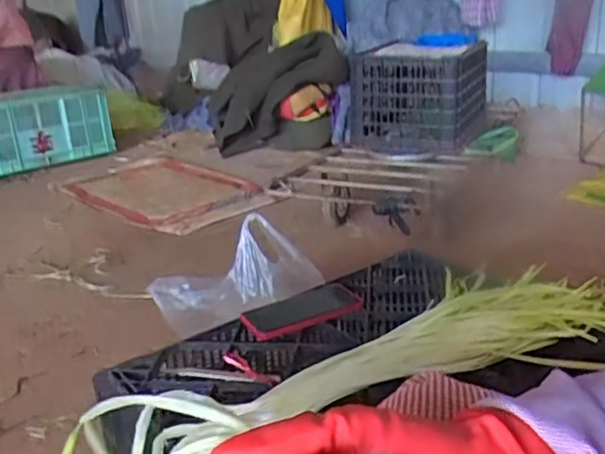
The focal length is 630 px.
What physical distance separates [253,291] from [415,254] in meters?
0.282

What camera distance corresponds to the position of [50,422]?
108.1 cm

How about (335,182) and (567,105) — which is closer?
(335,182)

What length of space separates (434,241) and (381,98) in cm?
47.7

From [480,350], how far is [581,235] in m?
1.178

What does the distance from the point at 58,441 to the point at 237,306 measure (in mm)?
364

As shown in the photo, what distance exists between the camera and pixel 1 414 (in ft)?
3.566

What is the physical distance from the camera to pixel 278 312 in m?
0.923

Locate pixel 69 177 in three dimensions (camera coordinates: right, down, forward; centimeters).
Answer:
(-91.5, -19.5, 248.2)

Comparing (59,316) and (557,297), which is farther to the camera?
(59,316)

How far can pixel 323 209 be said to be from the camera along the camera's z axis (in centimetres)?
187.4

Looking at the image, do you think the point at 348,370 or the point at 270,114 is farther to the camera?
the point at 270,114

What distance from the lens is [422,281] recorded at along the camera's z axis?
101.8cm

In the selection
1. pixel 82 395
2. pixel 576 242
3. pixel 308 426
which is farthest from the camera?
pixel 576 242

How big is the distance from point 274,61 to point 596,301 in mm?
2008

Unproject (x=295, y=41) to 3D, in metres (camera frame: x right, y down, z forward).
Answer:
(-0.034, -0.841, 2.853)

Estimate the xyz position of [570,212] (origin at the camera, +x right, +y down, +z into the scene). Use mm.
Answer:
(860, -48, 2016)

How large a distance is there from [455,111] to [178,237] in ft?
2.941

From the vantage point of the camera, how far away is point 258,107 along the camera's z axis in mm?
2606

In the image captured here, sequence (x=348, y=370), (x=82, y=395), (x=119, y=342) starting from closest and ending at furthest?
(x=348, y=370) < (x=82, y=395) < (x=119, y=342)

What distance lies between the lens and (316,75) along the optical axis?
278.8 centimetres

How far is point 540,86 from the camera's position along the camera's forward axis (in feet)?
8.681

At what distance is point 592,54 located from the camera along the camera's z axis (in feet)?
8.396
